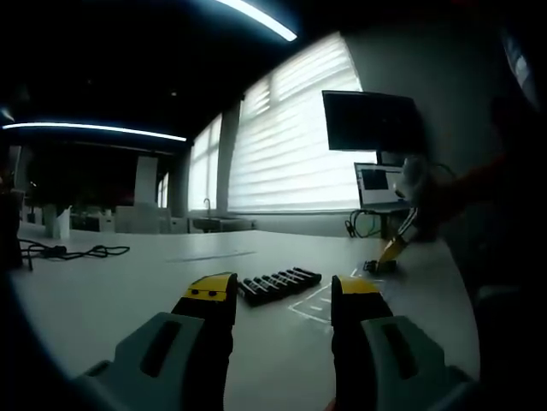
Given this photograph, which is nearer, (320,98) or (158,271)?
(158,271)

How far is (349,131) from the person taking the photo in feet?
2.880

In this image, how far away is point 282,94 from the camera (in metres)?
1.892

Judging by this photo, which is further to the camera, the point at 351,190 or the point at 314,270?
the point at 351,190

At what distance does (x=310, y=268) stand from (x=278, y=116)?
6.317 feet

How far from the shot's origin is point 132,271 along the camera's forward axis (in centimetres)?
29.8

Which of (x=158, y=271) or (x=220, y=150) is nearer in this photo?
(x=158, y=271)

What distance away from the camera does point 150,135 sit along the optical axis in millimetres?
3829

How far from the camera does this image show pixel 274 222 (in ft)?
6.253

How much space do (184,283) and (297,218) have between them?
4.708 feet

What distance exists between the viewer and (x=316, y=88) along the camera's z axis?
1.519 meters

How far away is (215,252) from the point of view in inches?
25.74

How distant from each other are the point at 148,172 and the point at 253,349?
18.817ft

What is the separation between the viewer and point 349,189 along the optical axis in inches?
51.73

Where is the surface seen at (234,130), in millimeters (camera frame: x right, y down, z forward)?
(-710, -1169, 2674)

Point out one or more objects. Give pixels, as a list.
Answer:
- white table (102, 300)

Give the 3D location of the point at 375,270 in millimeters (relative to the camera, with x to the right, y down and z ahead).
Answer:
(197, 135, 315)

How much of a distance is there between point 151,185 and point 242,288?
18.138ft
